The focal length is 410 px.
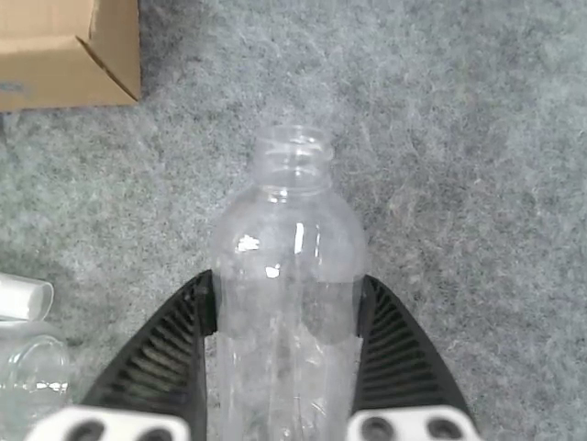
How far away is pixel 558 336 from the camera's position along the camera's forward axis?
0.607ft

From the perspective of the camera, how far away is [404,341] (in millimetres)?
101

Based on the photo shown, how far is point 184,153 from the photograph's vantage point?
0.612 ft

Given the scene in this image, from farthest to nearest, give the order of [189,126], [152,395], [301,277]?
1. [189,126]
2. [301,277]
3. [152,395]

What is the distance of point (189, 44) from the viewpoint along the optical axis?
19.3 centimetres

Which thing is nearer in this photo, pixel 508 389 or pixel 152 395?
pixel 152 395

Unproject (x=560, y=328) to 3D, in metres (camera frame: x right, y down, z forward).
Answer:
(0.116, 0.048, 0.185)

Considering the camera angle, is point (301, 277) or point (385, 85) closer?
point (301, 277)

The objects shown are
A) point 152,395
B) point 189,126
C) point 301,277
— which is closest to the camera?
point 152,395

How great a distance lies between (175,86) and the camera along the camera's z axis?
19.0 cm

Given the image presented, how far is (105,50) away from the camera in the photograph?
139 mm

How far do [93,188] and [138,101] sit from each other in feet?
0.143

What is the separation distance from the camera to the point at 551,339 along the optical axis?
0.185 metres

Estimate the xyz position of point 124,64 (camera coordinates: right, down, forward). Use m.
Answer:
(-0.069, -0.061, 0.161)

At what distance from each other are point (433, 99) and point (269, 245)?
0.110 metres

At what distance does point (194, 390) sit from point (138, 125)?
137 mm

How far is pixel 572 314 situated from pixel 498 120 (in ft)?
0.308

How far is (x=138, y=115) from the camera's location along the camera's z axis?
0.188m

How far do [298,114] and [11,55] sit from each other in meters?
0.109

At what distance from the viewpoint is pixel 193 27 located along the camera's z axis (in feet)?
0.637

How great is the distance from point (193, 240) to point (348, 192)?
73mm

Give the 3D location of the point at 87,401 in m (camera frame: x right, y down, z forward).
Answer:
(-0.041, 0.034, 0.079)
